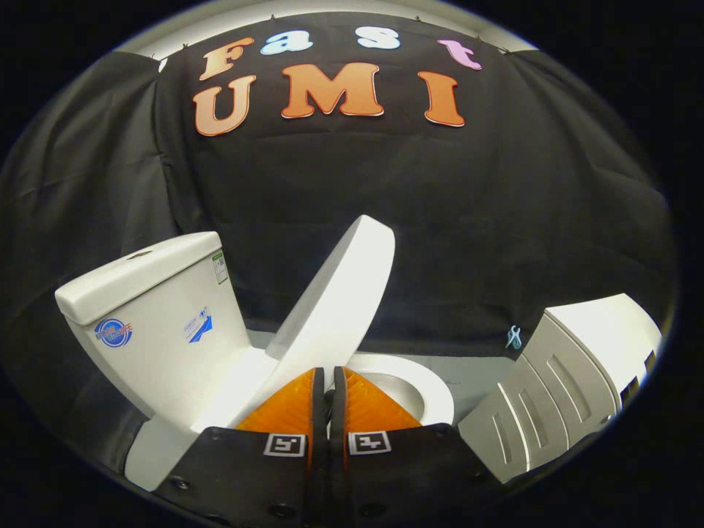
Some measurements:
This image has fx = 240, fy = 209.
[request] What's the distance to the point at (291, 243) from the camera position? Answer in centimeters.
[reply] about 104.6 cm
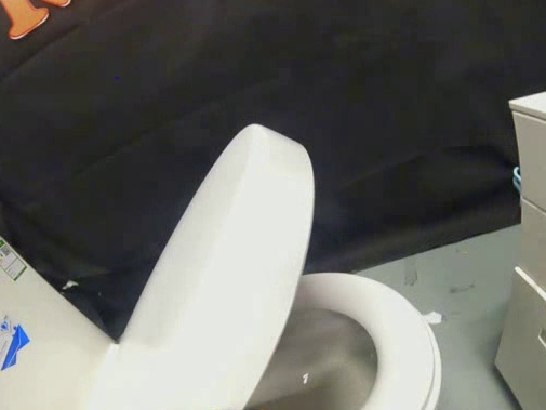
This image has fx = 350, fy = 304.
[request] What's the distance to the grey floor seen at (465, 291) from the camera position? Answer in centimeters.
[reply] about 88.1 cm
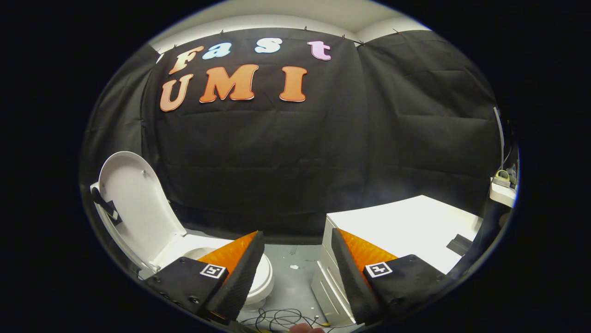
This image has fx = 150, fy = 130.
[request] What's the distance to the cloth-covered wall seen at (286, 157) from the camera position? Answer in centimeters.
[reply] about 101.6 cm
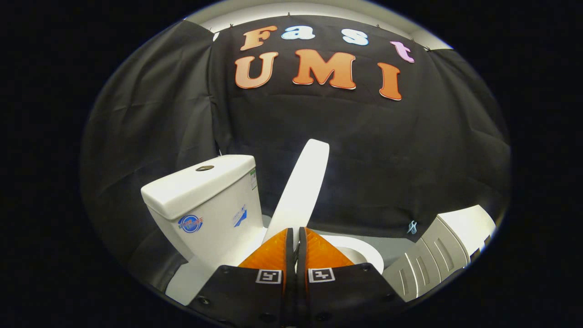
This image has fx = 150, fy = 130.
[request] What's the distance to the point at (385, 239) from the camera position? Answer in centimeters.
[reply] about 106.3 cm
